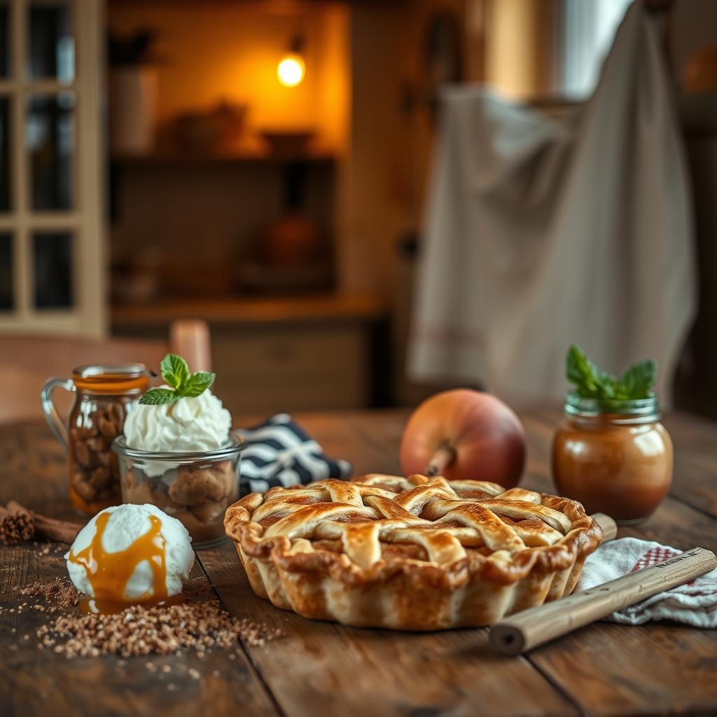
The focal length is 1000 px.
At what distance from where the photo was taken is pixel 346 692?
0.61 metres

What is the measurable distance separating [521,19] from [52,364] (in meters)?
1.94

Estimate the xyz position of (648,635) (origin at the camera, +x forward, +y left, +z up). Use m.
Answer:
(0.70, -0.20, -0.19)

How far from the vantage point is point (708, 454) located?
130cm

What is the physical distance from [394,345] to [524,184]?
4.66 ft

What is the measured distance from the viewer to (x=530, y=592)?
2.30 feet

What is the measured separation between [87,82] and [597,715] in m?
2.71

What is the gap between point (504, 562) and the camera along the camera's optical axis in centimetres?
68

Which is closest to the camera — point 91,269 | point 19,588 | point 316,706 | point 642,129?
point 316,706

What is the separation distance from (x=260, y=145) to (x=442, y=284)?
172 centimetres

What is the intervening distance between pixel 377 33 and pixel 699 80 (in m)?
2.02

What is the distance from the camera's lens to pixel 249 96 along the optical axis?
160 inches

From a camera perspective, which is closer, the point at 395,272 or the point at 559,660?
the point at 559,660

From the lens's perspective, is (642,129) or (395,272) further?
(395,272)

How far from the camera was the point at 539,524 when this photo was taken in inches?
29.7

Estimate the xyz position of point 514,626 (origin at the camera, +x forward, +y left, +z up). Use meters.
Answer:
(0.64, -0.10, -0.17)

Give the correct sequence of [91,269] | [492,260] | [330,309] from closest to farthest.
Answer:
[492,260]
[91,269]
[330,309]

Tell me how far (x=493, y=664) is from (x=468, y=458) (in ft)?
1.28

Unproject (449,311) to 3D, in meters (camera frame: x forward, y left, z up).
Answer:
(2.64, -0.24, 0.12)

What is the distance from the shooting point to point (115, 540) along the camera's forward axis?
0.72m

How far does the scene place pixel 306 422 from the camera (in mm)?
1483

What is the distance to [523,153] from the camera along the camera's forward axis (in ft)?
7.32

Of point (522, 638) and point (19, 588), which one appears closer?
point (522, 638)
